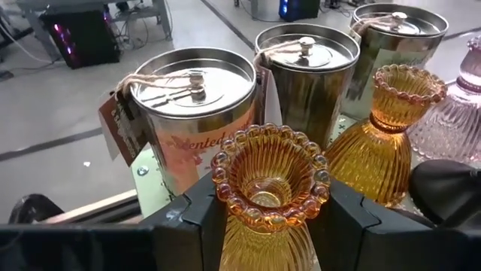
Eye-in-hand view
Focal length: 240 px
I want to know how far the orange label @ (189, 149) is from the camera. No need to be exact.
~14 centimetres
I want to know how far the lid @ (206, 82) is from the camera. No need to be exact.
~15 centimetres
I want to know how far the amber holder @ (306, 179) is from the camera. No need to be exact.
~9 centimetres
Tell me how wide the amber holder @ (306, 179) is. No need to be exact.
~4 centimetres
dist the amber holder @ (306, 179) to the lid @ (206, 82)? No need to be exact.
~9 centimetres
